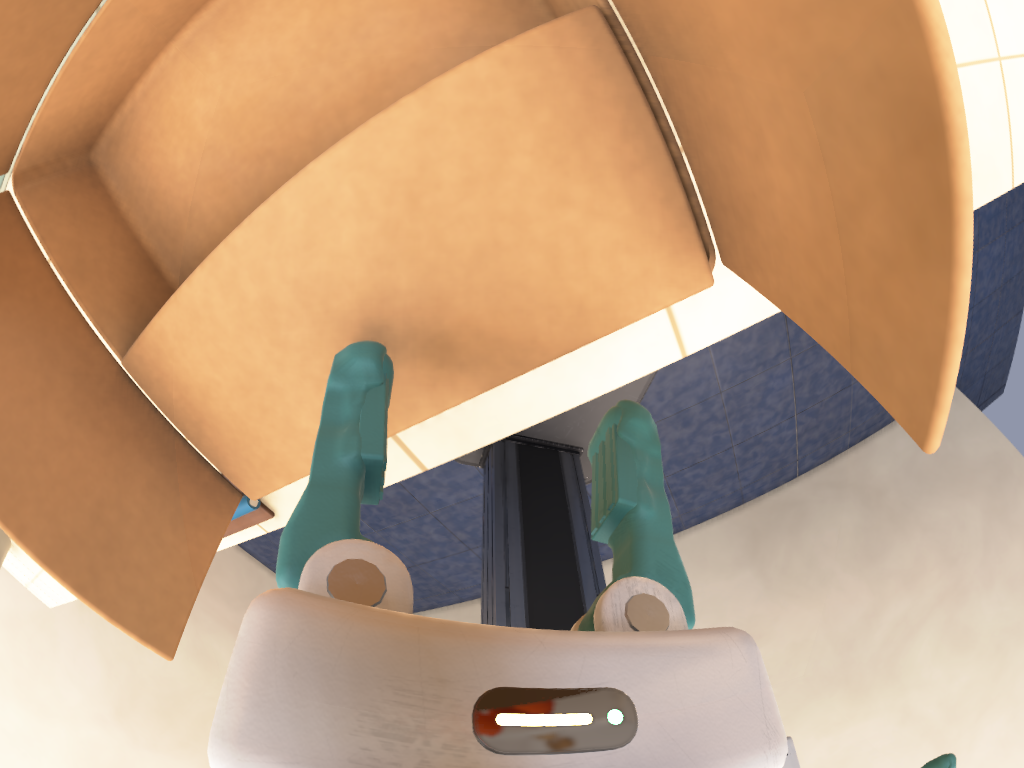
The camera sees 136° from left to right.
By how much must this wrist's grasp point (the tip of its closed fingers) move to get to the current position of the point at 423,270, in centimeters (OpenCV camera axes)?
(-2.1, -3.8, -0.6)

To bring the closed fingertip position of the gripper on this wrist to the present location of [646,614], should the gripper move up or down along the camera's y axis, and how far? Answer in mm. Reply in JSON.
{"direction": "down", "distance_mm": 35}

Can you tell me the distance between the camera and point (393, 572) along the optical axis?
0.203 ft

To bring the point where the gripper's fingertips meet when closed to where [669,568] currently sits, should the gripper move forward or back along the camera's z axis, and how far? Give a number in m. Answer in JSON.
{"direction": "back", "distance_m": 0.043}

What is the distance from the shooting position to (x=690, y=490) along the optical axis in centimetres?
154.9

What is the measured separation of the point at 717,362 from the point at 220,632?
2261 mm

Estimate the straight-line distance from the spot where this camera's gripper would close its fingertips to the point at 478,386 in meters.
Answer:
0.019

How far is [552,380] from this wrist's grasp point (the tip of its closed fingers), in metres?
0.097

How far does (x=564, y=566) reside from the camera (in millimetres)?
756

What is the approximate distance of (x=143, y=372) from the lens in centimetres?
13.0

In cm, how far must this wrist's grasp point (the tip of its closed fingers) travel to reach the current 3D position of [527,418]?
10.8

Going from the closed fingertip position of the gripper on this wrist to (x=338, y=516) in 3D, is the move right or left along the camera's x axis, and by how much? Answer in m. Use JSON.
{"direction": "left", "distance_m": 0.026}

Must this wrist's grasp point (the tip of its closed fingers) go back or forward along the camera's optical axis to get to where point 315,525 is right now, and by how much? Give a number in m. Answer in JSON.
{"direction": "back", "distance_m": 0.057}

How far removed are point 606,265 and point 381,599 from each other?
0.331 ft

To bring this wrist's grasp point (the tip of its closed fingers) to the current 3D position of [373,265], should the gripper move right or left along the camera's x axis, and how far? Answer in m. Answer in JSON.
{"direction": "left", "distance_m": 0.035}

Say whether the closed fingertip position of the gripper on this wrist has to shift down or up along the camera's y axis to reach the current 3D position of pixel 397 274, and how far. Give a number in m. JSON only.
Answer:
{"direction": "up", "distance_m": 0.037}

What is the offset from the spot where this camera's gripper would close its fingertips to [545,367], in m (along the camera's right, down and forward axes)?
(0.021, -0.014, 0.089)

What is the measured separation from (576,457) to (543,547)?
304 mm

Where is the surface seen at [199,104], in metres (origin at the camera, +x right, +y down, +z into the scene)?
(-0.137, -0.122, 0.125)

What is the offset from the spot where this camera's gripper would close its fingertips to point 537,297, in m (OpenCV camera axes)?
(0.012, -0.031, 0.000)
